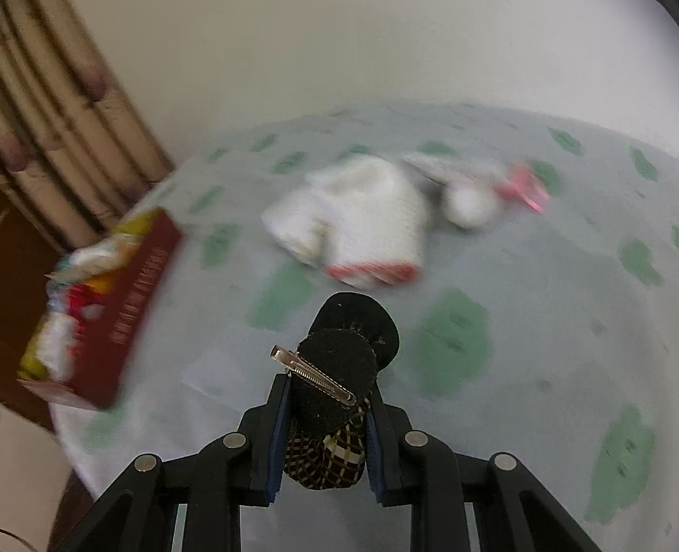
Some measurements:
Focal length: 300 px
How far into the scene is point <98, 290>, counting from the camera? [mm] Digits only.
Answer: 236
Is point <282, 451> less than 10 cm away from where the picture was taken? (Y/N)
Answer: Y
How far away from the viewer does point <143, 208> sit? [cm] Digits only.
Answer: 47.9
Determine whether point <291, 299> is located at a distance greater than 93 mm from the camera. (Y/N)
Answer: Y
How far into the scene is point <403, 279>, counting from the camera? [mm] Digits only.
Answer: 186
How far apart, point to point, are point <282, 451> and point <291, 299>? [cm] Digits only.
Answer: 14.0
